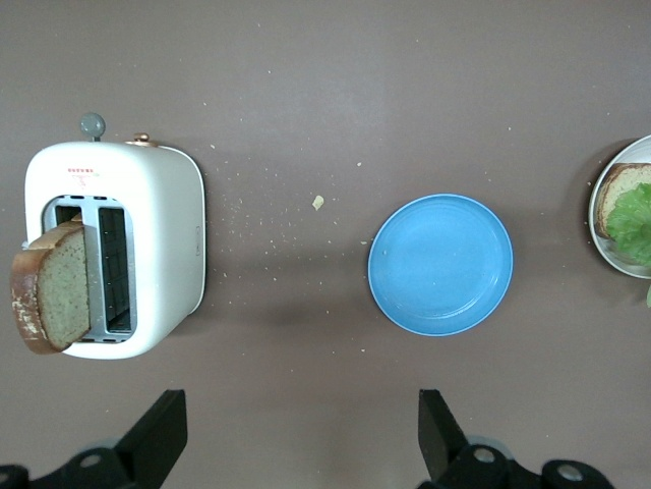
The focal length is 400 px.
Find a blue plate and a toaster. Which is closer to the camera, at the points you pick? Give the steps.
Blue plate: at (441, 254), depth ≈ 55.1 cm
Toaster: at (136, 191), depth ≈ 37.5 cm
Comparison: 37.5 < 55.1
Closer: toaster
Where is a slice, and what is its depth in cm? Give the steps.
Location: (48, 270)
Edge pixels: (46, 233), (53, 351)
Size in the image = √((53 − 46)² + (351 − 233)²) = 118 px
Physical size ≈ 10.4 cm
Depth = focal length × physical size ÷ size in the image = 400 × 10.4 ÷ 118 = 35.3 cm
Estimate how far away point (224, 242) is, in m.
0.548
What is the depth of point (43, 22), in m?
0.492
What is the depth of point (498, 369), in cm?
59.2
